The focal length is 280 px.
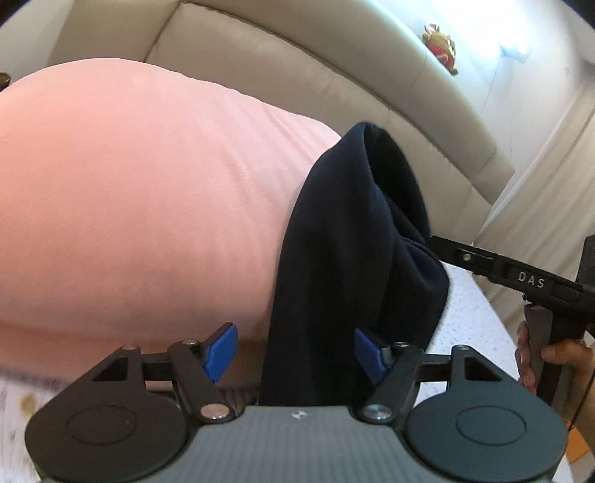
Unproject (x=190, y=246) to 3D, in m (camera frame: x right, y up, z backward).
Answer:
(-0.063, 0.011, -0.152)

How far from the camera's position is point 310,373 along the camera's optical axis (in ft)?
0.63

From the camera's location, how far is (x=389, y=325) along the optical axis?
0.19 meters

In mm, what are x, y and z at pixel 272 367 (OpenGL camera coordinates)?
(-20, -71, -187)

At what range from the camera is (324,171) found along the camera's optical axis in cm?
19.2

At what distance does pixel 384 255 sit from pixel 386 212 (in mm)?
32

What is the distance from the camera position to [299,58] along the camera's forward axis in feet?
1.87

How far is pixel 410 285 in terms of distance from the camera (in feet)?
0.60

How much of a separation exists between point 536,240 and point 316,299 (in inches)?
74.29

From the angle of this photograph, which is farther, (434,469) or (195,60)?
(195,60)

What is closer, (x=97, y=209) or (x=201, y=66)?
(x=97, y=209)

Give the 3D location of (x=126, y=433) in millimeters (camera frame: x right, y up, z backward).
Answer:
(-40, -38, -46)

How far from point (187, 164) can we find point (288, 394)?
0.578ft

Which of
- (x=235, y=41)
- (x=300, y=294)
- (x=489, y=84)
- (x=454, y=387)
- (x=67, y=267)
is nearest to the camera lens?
(x=454, y=387)

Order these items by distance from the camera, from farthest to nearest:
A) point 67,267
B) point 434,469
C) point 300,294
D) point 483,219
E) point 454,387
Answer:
1. point 483,219
2. point 300,294
3. point 67,267
4. point 454,387
5. point 434,469

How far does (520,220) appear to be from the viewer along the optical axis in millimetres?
1460

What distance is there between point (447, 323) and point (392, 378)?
2.401 feet

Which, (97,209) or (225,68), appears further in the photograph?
(225,68)

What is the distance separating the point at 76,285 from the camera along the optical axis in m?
0.12

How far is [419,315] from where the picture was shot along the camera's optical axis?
0.18 meters

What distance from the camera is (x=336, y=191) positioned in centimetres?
18.4

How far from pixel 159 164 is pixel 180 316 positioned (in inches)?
3.80

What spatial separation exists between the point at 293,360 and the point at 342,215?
0.10 metres
